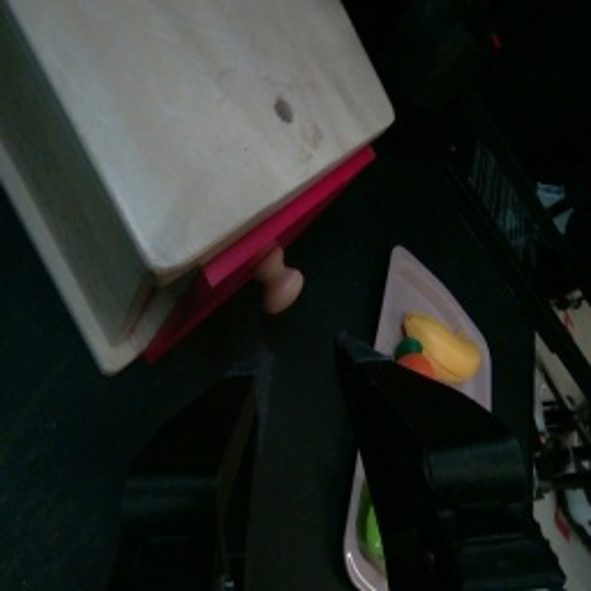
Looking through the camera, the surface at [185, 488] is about 7.0 cm away.
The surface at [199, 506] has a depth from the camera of 6.9 cm.
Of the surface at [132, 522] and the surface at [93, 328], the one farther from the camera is the surface at [93, 328].
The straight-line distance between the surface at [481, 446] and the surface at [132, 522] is 6.9 cm.
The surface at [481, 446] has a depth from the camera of 7.2 cm.
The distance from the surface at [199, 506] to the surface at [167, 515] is 0.6 cm.
